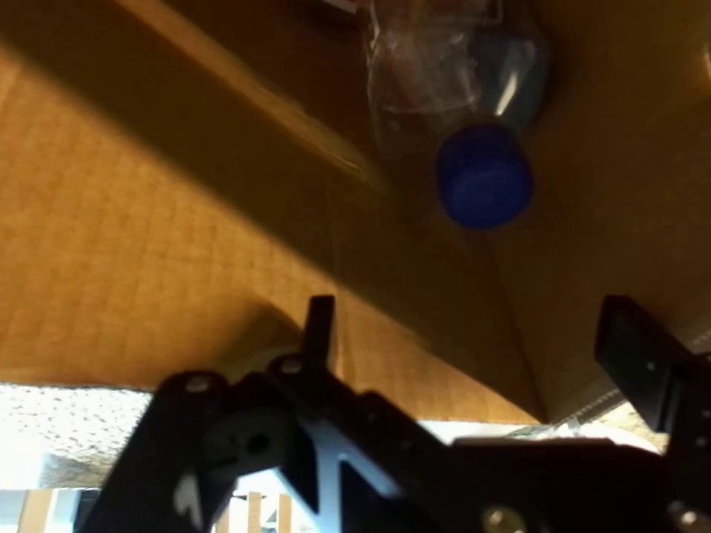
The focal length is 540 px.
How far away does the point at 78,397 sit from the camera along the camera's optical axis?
41.5 cm

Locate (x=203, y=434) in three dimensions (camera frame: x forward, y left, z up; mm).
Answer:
(96, 27, -30)

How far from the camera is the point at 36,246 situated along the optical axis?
123 mm

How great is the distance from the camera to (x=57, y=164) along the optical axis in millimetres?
142

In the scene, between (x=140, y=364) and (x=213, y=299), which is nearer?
(x=140, y=364)

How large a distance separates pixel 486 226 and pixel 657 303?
0.058m

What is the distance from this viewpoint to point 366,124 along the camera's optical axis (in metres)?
0.225

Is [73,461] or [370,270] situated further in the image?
[73,461]

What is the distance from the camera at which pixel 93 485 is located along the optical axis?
0.555m

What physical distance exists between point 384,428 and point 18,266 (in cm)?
8.6

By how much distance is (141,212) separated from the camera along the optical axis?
0.144 metres

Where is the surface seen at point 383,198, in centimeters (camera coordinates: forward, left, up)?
(20.3, -1.0, 2.6)

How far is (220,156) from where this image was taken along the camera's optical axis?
0.173m

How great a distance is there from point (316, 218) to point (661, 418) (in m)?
0.111

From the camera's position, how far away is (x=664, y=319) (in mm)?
152

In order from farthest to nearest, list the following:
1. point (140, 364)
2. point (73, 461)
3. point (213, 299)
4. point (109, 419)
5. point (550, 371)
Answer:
point (73, 461) → point (109, 419) → point (550, 371) → point (213, 299) → point (140, 364)

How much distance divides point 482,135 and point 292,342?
0.096 meters
